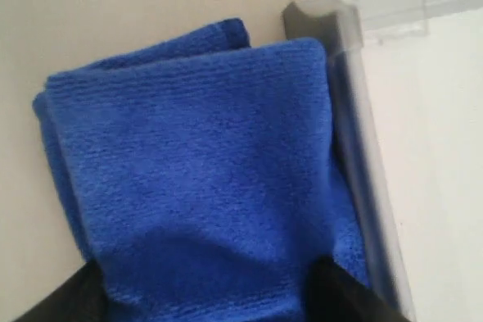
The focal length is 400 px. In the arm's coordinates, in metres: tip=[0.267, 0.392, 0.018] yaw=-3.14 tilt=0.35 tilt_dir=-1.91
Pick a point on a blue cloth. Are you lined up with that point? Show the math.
Blue cloth: at (201, 188)
Going straight down, the gripper lands at: (218, 287)
Offset right in the picture ≈ -0.007 m
Offset up in the picture ≈ 0.031 m
Picture right, in the arm's axes = (cos(yaw), sin(yaw)) = (cos(-3.14), sin(-3.14)) = (-1.000, -0.002)
Picture up, in the arm's axes = (-sin(yaw), cos(yaw)) = (0.002, -1.000)
Move = offset right × picture right + offset up × picture up = -0.007 × (-1.000, -0.002) + 0.031 × (0.002, -1.000) = (0.007, -0.031) m
New position = tip + move = (0.267, 0.392) + (0.007, -0.031) = (0.274, 0.361) m
Distance to move = √(0.007² + (-0.031)²) = 0.032 m
Lined up (within 0.02 m)? 0.032 ≥ 0.02, so no
